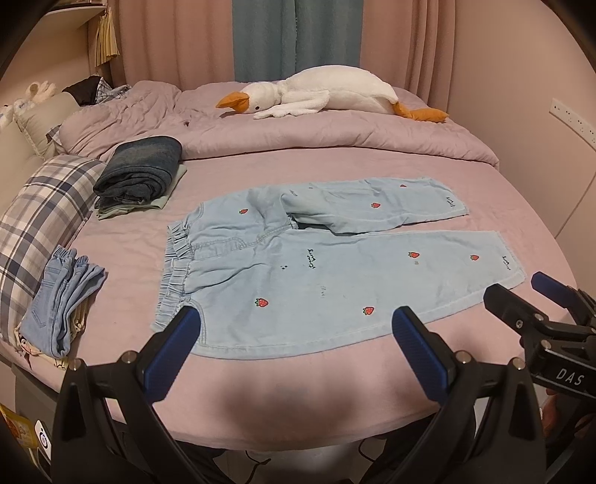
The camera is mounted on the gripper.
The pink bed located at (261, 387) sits two hundred twenty-two millimetres from the camera.
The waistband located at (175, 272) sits three hundred thirty millimetres from the camera.
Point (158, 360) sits sixty-six millimetres from the camera.
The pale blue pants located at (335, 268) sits three hundred thirty-two millimetres from the camera.
